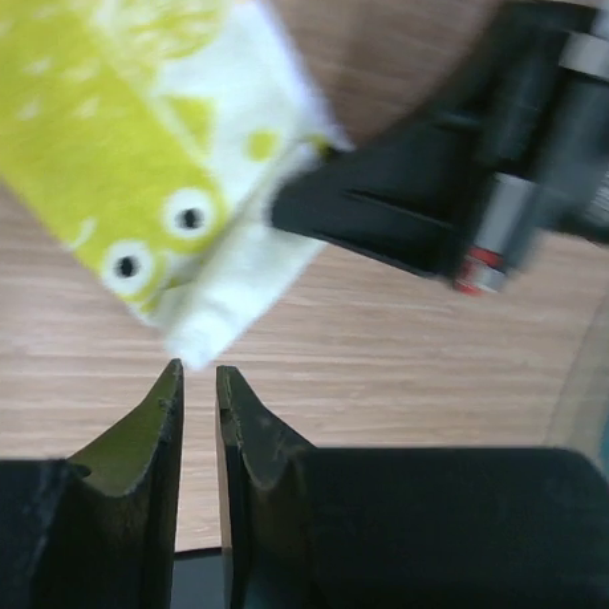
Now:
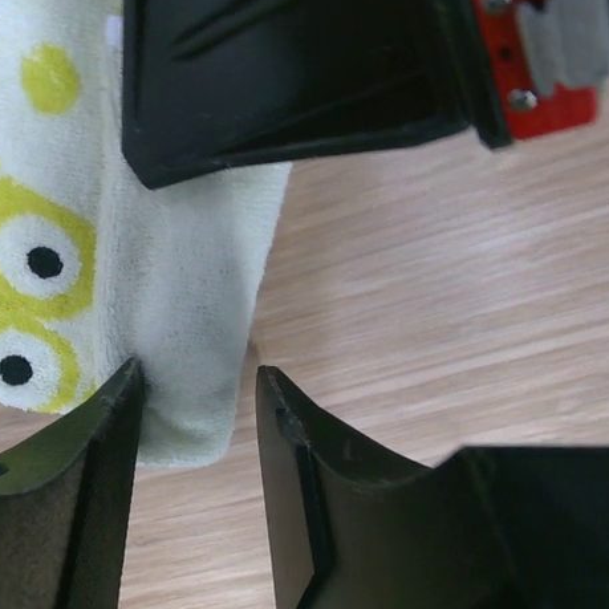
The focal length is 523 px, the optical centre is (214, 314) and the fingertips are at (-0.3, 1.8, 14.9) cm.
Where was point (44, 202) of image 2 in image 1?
[215, 192]
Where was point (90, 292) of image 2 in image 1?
[199, 247]
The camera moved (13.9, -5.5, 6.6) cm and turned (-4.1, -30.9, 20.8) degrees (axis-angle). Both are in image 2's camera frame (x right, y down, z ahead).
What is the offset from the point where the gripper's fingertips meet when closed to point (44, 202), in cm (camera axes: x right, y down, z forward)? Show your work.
Match in image 1: (215, 192)
Lens distortion: small
Corrected for the turn = (215, 192) rotated by (4.1, 30.9, -20.8) degrees = (461, 84)
Shift in x = 461 - 44 = 417 px
Pixels from centre = 461 - 214 = 247 px
Depth = (focal length · move right - pixels from centre · move ahead) / shift = (523 · 13.9 - 247 · 6.6) / 417 = (7269.7 - 1630.2) / 417 = 5639.5 / 417 = 13.5 cm
Right of the camera = (x - centre x) · depth / focal length = (44 - 214) · 13.5 / 523 = -4.4 cm
Down from the camera = (y - centre y) · depth / focal length = (202 - 314) · 13.5 / 523 = -2.9 cm
From the fingertips = (right, down, depth) - fingertips = (-4.4, -2.9, 13.5) - (-0.3, 1.8, 14.9) = (-4.1, -4.7, -1.4) cm
If I closed now, would that point be between the fingertips? no
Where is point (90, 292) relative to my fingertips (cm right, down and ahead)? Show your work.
Match in image 1: (199, 247)
Lens distortion: small
Corrected for the turn = (199, 247) rotated by (4.1, 30.9, -20.8) degrees = (465, 152)
Shift in x = 465 - 90 = 375 px
Pixels from centre = 465 - 214 = 251 px
Depth = (focal length · move right - pixels from centre · move ahead) / shift = (523 · 13.9 - 251 · 6.6) / 375 = (7269.7 - 1656.6) / 375 = 5613.1 / 375 = 15.0 cm
Right of the camera = (x - centre x) · depth / focal length = (90 - 214) · 15.0 / 523 = -3.6 cm
Down from the camera = (y - centre y) · depth / focal length = (292 - 314) · 15.0 / 523 = -0.6 cm
From the fingertips = (right, down, depth) - fingertips = (-3.6, -0.6, 15.0) - (-0.3, 1.8, 14.9) = (-3.3, -2.4, 0.1) cm
If I closed now, would that point be between the fingertips? no
